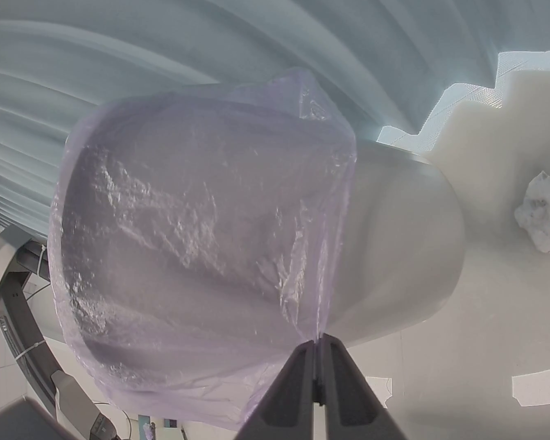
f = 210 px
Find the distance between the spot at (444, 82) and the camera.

Depth: 37.3 cm.

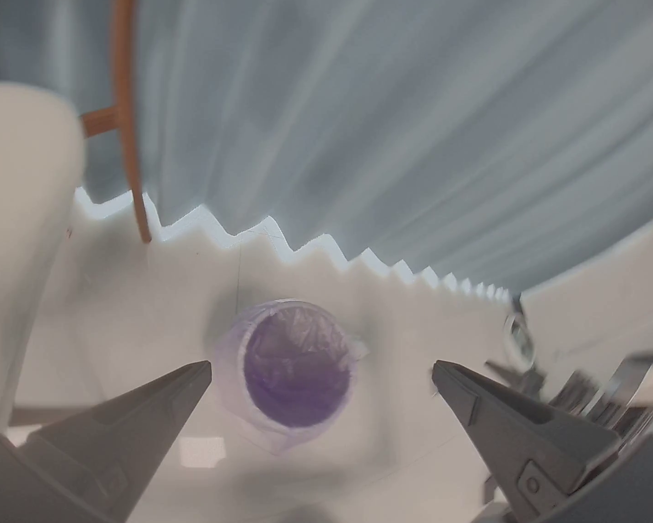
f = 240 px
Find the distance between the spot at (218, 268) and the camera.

Depth: 65.9 cm.

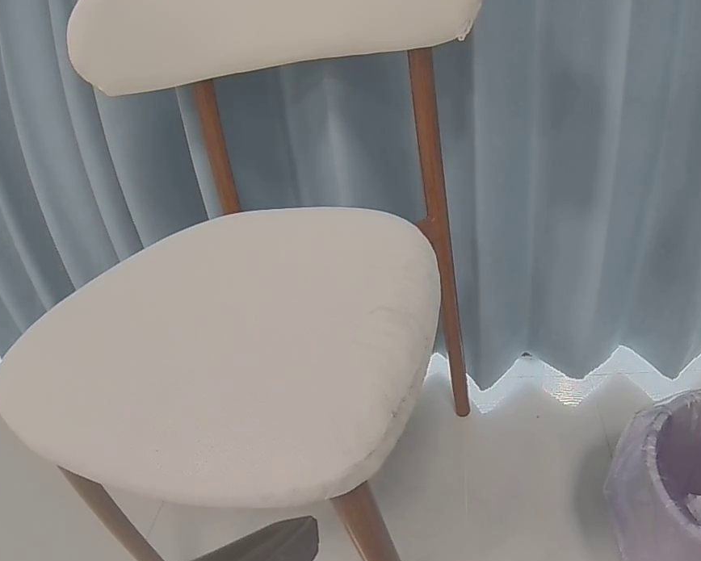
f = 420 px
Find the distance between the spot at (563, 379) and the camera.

Depth: 80.8 cm.

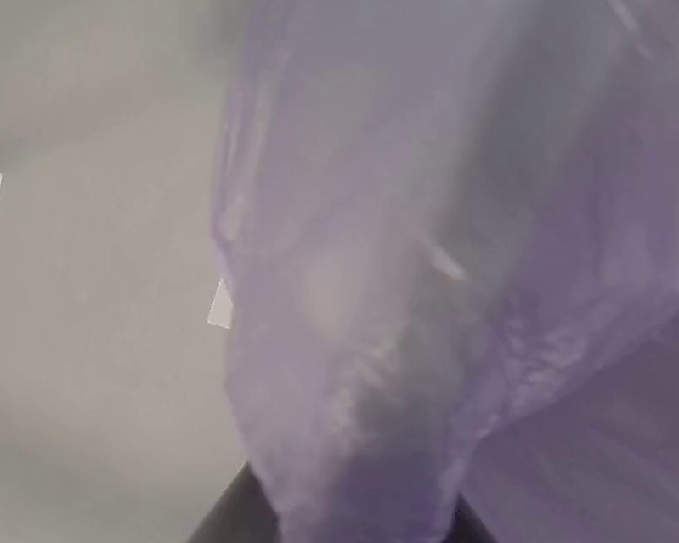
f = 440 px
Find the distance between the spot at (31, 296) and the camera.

Depth: 29.1 cm.

